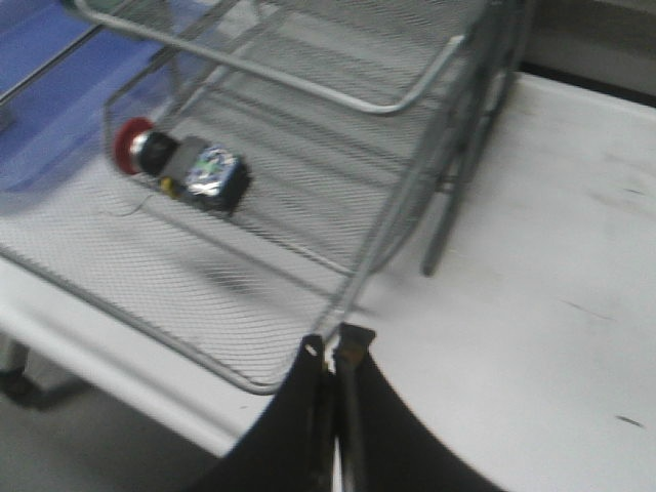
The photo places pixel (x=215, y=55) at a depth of thirty centimetres.
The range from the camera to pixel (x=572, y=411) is thirty-three centimetres.
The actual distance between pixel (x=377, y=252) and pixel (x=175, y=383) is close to seventeen centimetres.
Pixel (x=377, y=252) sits twenty-six centimetres from the camera.
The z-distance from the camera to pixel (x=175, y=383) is thirty-four centimetres.
